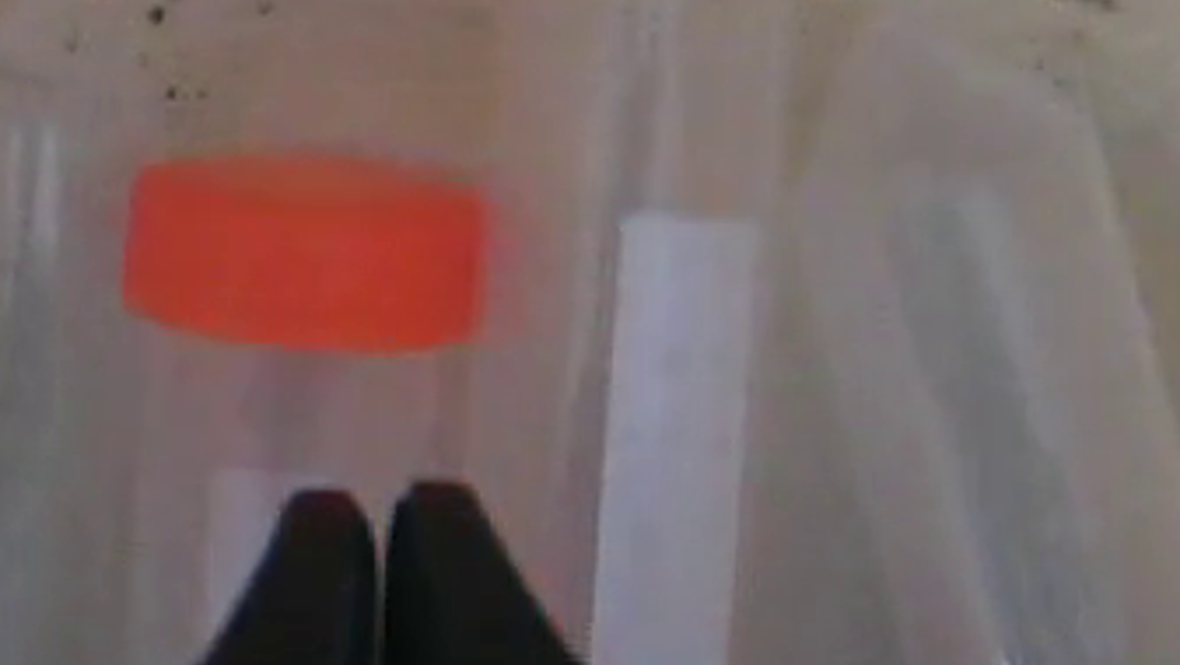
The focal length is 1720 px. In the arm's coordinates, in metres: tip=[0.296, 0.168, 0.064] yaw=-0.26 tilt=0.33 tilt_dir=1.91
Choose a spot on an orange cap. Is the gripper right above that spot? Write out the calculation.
Orange cap: pixel (313, 253)
Where the gripper would land: (484, 421)
Error right in the image ≈ -0.013 m
Error up in the image ≈ 0.020 m
Image right, in the arm's axes = (cos(yaw), sin(yaw)) = (cos(-0.26), sin(-0.26)) = (0.966, -0.257)
Image up, in the arm's axes = (-sin(yaw), cos(yaw)) = (0.257, 0.966)
Move = error right * image right + error up * image up = -0.013 * (0.966, -0.257) + 0.020 * (0.257, 0.966) = (-0.007, 0.023) m
New position = tip + move = (0.296, 0.168) + (-0.007, 0.023) = (0.289, 0.191) m
Length of the move = sqrt((-0.007)^2 + 0.023^2) = 0.024 m
Lined up (within 0.02 m)? 0.024 >= 0.02, so no
